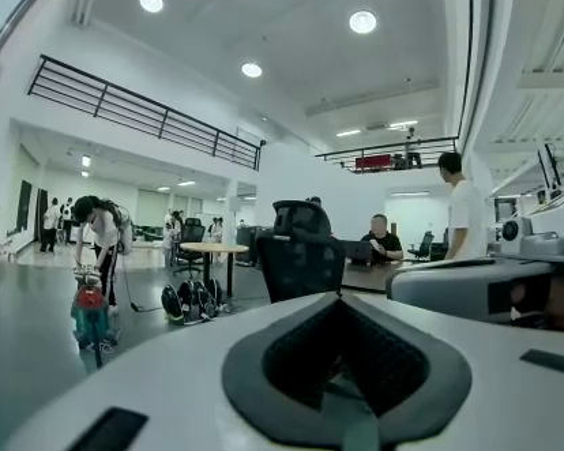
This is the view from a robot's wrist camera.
Question: Find the distance between the spot at pixel (410, 111) and the camera. In metres, please. Roughly is fine. Leave out the unit.
Answer: 6.1

Question: So is the spot at pixel (478, 138) further from the camera than 0.78 m, would you say?
Answer: Yes.

Question: By how much does the camera's distance to the spot at pixel (450, 108) exceed its distance to the spot at pixel (378, 271), in metres? Roughly is fine. Leave out the unit.
Answer: 2.7

Question: Is the spot at pixel (399, 205) less than 3 m out from the lens?
Answer: No.

Question: Find the distance between the spot at pixel (299, 128) and the camera. In metres, please. Roughly is fine. Leave out the unit.
Answer: 7.9

